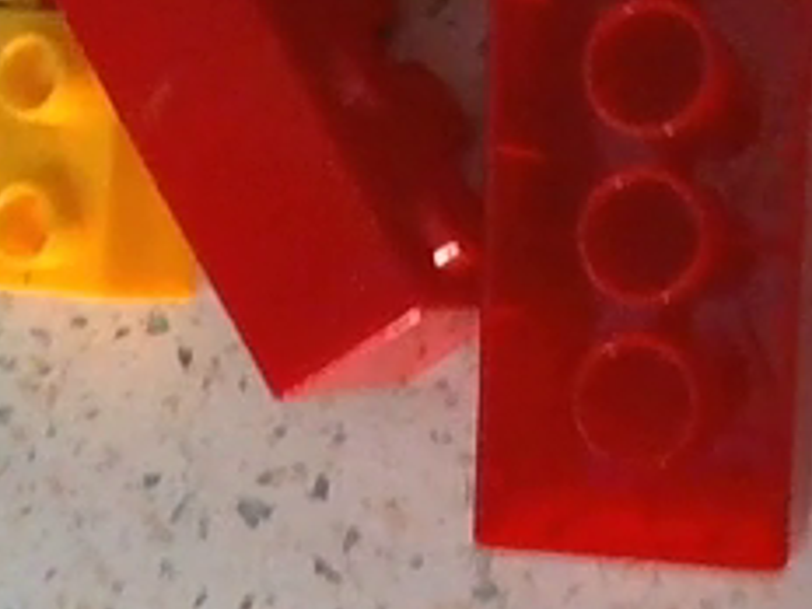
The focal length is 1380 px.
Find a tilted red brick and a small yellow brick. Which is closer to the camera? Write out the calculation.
Tilted red brick: pixel (225, 82), depth ≈ 13.2 cm
Small yellow brick: pixel (22, 152), depth ≈ 15.2 cm
Compare the depths: 13.2 < 15.2
Closer to the camera: tilted red brick
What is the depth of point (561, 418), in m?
0.136
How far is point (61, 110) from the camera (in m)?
0.148
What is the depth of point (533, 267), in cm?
13.6
